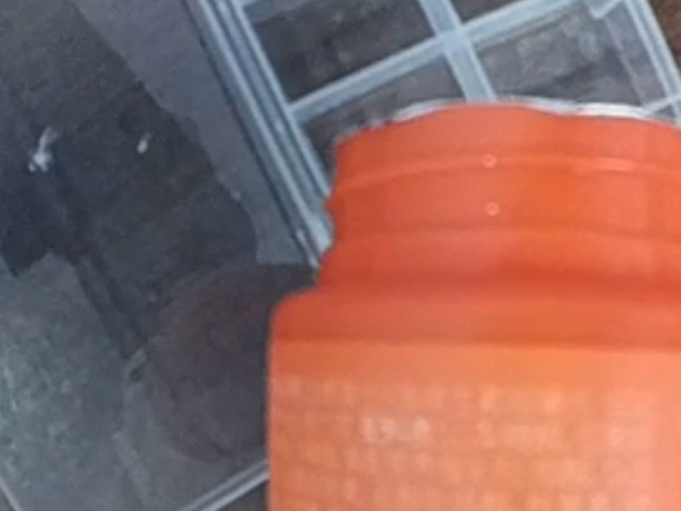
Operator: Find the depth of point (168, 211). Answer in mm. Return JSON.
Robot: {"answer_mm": 157}
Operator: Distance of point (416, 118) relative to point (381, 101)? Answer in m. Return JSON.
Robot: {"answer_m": 0.078}
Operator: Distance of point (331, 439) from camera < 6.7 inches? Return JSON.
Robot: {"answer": true}
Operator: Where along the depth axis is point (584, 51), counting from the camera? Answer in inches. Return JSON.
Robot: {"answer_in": 5.9}
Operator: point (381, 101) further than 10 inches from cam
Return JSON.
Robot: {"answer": false}
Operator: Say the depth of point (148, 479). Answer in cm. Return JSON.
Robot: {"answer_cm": 16.0}
